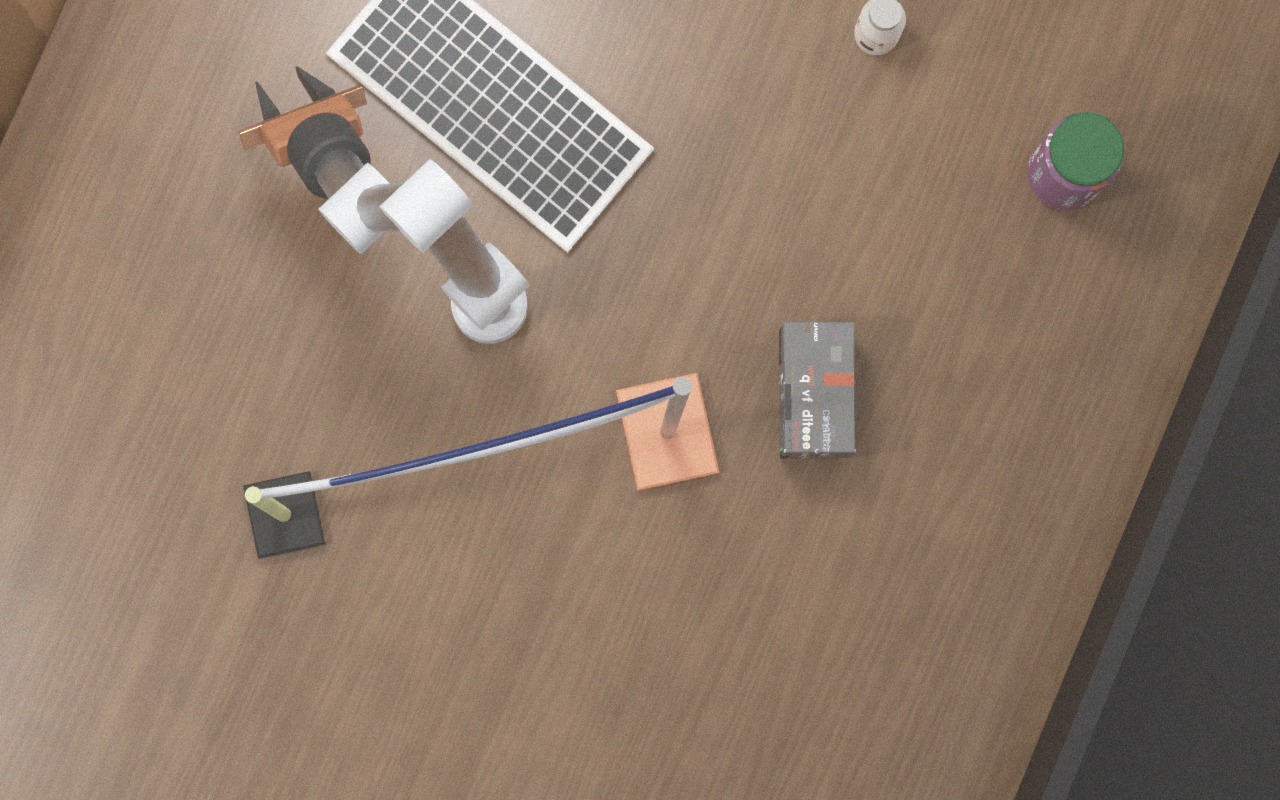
Work out how far the box at column 817, row 390 is from the bottle at column 879, row 26.
Answer: 1 ft
Looking at this photo, what's the depth of the point at column 450, row 2?
(A) 14 ft
(B) 10 ft
Answer: B
Checking: how far is the jar at column 1076, row 160 from the point at column 761, row 165?
Answer: 1 ft
